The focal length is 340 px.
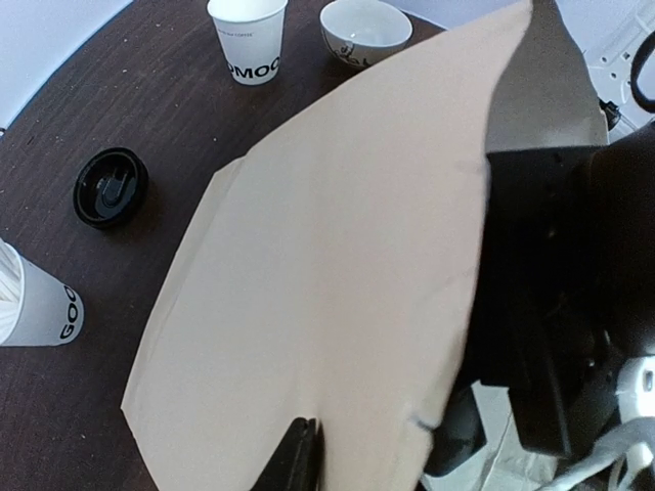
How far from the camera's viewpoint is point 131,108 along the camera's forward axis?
368mm

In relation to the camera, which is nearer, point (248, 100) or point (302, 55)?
point (248, 100)

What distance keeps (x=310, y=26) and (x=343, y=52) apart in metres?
0.128

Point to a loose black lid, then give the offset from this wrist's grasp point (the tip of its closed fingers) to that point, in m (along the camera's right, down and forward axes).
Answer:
(110, 186), offset (-0.248, -0.129, 0.222)

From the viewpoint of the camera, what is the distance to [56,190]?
32.5 centimetres

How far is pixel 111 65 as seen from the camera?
1.284ft

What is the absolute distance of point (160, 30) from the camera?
1.378 ft

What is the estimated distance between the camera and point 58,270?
298 millimetres

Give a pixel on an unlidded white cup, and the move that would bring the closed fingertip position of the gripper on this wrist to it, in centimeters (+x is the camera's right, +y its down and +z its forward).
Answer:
(249, 41), offset (-9.5, -28.5, 22.1)

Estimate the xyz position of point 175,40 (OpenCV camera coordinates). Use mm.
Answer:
(-244, -327, 413)

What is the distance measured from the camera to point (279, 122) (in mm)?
376

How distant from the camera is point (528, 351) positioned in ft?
0.198

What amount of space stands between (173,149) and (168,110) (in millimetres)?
66

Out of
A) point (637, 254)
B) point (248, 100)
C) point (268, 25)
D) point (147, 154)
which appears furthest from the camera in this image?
point (248, 100)

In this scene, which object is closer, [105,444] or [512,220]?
[512,220]

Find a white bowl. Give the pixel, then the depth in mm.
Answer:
(366, 29), 401 mm

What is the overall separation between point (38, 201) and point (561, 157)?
0.501 metres

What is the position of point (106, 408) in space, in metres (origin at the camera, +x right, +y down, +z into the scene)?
(-0.226, 0.150, 0.264)

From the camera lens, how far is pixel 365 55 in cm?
36.6

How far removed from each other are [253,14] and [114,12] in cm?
41.4
